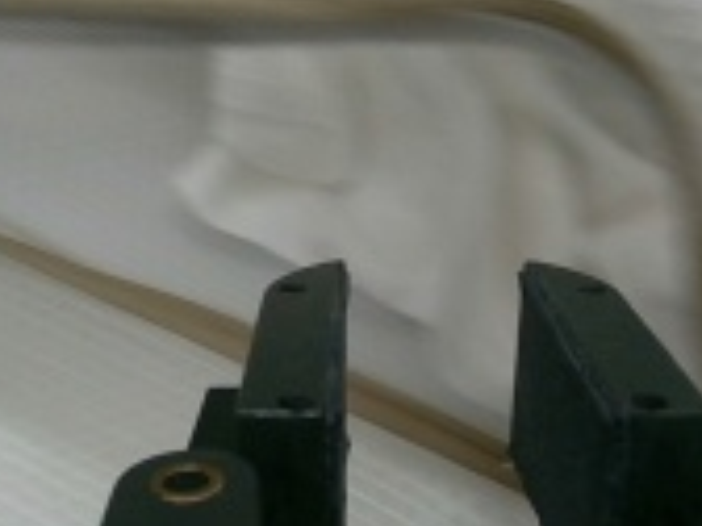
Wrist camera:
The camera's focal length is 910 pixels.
Estimate depth: the spot at pixel x=332, y=436. Use millimetres. Roughly is fine. Return JSON.
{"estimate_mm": 76}
Of the spot at pixel x=173, y=98 and the spot at pixel x=503, y=323, which lies nearer to the camera? Return JSON.
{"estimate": "spot at pixel x=503, y=323"}
How much extra depth does the spot at pixel x=110, y=123 have over the spot at pixel x=302, y=344, in millimetres? Roughly is fine. Return JSON.
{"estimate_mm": 110}
How far back from the lens is the spot at pixel x=691, y=465, in millimetres? Roughly is fine. Return JSON.
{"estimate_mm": 73}
how far apart the spot at pixel x=302, y=344 and the spot at pixel x=503, y=323
Use millimetres. Roughly is fine. Return JSON.
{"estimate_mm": 86}
